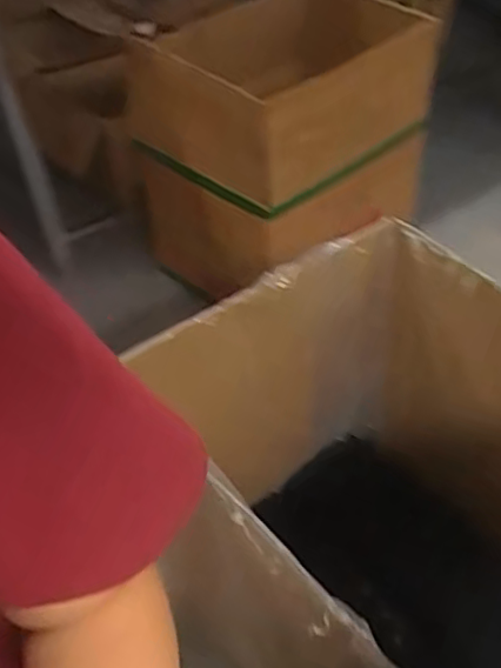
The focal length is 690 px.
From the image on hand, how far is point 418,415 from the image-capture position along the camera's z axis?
3.692ft

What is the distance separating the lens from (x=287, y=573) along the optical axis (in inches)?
25.71

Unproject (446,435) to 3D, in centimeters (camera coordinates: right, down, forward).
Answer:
(33.2, 17.3, 112.3)

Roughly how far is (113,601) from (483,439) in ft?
2.965

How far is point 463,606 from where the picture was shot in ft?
3.807

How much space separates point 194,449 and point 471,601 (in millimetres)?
1059

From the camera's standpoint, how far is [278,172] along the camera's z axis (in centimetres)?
146.1

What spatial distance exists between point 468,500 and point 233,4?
5.975ft

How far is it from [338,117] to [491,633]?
116.2cm

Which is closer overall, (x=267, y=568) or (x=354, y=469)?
(x=267, y=568)

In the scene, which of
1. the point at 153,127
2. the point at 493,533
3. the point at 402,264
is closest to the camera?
the point at 402,264

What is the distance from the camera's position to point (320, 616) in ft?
2.045

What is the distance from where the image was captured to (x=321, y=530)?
127.9cm

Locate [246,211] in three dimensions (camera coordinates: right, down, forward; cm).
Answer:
(-0.3, -25.9, 154.4)

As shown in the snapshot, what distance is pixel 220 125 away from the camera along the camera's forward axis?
4.664ft

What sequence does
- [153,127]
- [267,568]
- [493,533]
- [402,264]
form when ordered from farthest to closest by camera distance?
1. [153,127]
2. [493,533]
3. [402,264]
4. [267,568]

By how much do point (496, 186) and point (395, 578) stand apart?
1.462 m

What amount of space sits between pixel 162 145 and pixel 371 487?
881 millimetres

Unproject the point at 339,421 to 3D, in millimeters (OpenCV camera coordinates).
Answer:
(157, 155, 1185)

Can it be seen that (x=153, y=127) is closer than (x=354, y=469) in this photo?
No

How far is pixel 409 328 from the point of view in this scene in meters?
1.046

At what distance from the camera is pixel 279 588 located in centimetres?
65.0

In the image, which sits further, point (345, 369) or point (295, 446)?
point (295, 446)
